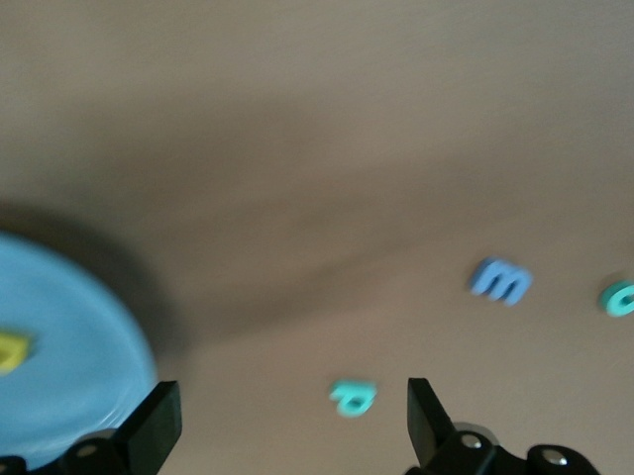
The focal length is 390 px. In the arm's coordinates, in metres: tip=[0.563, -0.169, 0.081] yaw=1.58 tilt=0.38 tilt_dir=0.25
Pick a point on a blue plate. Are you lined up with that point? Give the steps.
Blue plate: at (86, 373)
Going straight down, the gripper lands at: (289, 281)
Error right in the picture ~ -0.135 m
Error up in the picture ~ -0.055 m
Picture right, in the arm's axes = (cos(yaw), sin(yaw)) = (cos(1.58), sin(1.58)) = (-0.009, 1.000)
Picture up, in the arm's axes = (-sin(yaw), cos(yaw)) = (-1.000, -0.009)
Move = error right * picture right + error up * picture up = -0.135 * (-0.009, 1.000) + (-0.055) * (-1.000, -0.009) = (0.056, -0.135) m
Goal = tip + move = (0.563, -0.169) + (0.056, -0.135) = (0.619, -0.304) m
Length of the move = sqrt(0.056**2 + (-0.135)**2) = 0.146 m
Lined up (within 0.02 m)? 0.146 >= 0.02, so no
